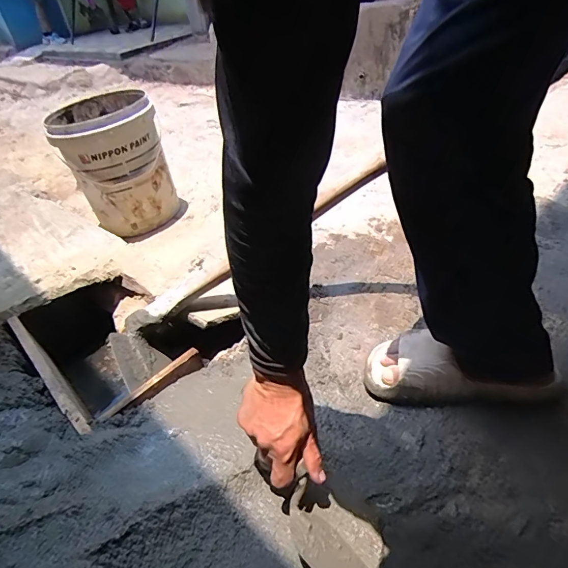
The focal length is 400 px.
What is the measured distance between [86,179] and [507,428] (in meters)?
1.173

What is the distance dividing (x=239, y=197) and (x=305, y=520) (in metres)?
0.387

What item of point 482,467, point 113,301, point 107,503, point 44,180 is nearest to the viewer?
point 107,503

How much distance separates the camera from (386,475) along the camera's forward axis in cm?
57.7

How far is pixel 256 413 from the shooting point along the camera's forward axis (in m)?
0.492

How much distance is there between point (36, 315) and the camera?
0.879 meters

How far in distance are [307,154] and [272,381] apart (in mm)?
269

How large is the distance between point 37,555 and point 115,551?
0.088 meters

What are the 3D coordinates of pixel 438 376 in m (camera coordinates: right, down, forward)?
(0.237, 0.143, 0.638)

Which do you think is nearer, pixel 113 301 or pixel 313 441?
pixel 313 441

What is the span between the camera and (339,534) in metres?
0.509

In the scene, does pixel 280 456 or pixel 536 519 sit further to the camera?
pixel 536 519

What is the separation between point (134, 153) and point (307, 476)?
1021 millimetres

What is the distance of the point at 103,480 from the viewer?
1.778ft

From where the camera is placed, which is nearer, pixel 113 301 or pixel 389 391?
pixel 389 391

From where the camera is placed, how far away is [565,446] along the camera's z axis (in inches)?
23.47

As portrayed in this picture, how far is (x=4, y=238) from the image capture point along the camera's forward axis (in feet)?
3.706

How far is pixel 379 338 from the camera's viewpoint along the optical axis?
0.766m

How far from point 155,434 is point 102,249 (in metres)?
0.597

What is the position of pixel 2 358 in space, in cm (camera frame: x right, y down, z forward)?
(-54.9, 14.4, 76.6)

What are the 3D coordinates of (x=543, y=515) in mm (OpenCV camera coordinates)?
(323, 289, 526)

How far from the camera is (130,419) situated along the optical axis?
63.1cm

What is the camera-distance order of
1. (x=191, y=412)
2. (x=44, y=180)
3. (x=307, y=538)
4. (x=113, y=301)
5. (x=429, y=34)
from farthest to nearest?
(x=44, y=180) > (x=113, y=301) > (x=191, y=412) > (x=307, y=538) > (x=429, y=34)
